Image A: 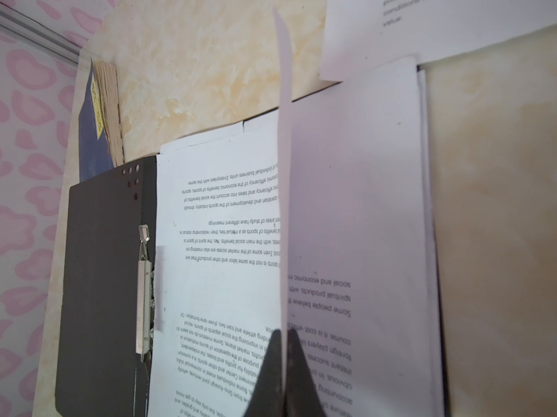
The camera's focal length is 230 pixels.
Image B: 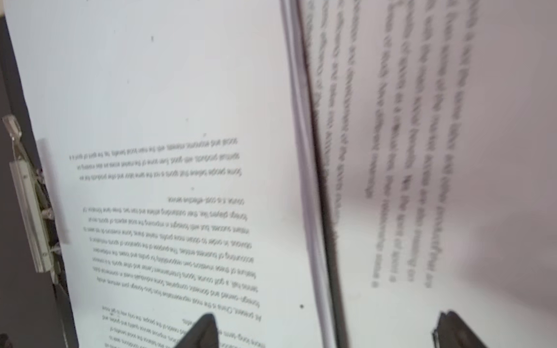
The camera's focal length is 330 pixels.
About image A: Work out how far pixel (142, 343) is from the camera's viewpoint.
Approximately 198 mm.
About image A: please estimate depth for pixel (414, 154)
Approximately 109 mm.
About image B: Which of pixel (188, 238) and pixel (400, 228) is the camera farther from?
Pixel (188, 238).
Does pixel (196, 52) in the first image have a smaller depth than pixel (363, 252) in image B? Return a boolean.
False
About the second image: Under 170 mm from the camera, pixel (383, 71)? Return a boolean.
True
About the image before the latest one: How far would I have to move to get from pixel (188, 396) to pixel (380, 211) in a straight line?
Approximately 192 mm.
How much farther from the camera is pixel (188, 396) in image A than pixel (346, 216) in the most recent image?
54 mm.
